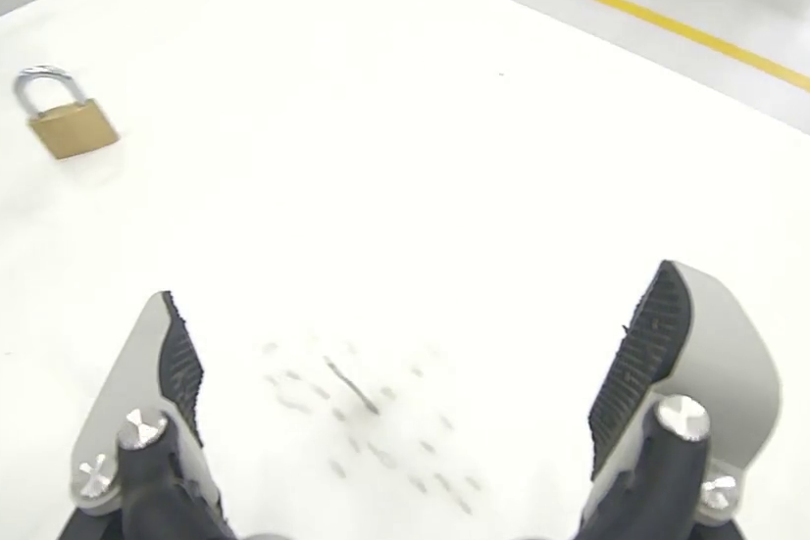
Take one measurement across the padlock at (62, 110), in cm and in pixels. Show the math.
True size ~ 4.1 cm
Edges: (35, 132), (83, 94)
Apparent size = sqrt((83 - 35)**2 + (132 - 94)**2) = 61 px
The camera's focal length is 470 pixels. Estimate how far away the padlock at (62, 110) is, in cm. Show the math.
Distance = focal length * true size / apparent size = 470 * 4.1 / 61 = 31.6 cm
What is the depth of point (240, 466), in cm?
19.9
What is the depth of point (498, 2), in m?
0.423
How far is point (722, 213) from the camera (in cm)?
27.5
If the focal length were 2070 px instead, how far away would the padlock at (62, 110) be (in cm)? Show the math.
Distance = focal length * true size / apparent size = 2070 * 4.1 / 61 = 139.1 cm
